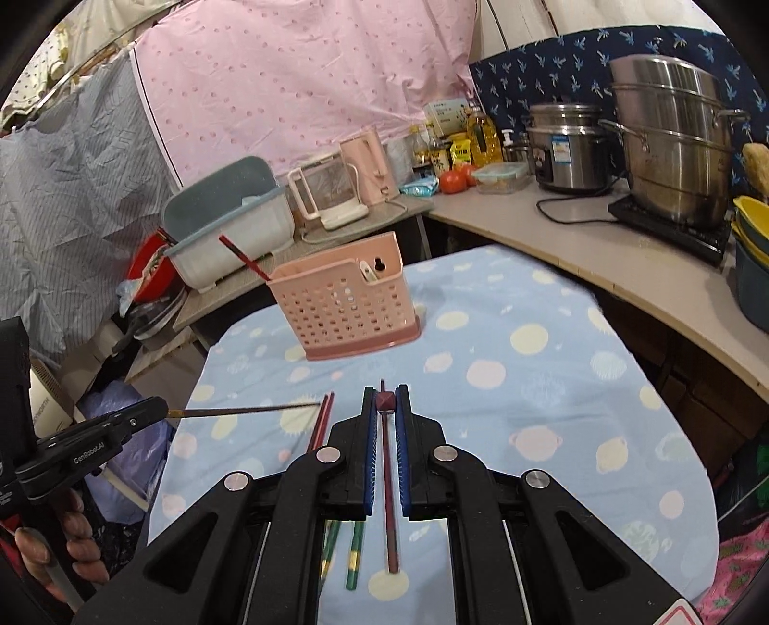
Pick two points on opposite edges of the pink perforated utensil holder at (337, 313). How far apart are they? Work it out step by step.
Actual size ≈ 16.2 cm
Edges: (329, 250), (358, 354)
Apparent size = √((358 − 329)² + (354 − 250)²) = 108 px
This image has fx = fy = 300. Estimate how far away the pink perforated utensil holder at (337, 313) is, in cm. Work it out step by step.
Distance from the camera = focal length × actual size / apparent size = 300 × 16.2 / 108 = 45.0 cm
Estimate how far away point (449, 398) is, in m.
0.332
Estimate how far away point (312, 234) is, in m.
0.869
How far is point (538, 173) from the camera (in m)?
0.694
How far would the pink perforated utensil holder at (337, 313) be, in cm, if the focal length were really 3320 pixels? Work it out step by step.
Distance from the camera = focal length × actual size / apparent size = 3320 × 16.2 / 108 = 498.0 cm
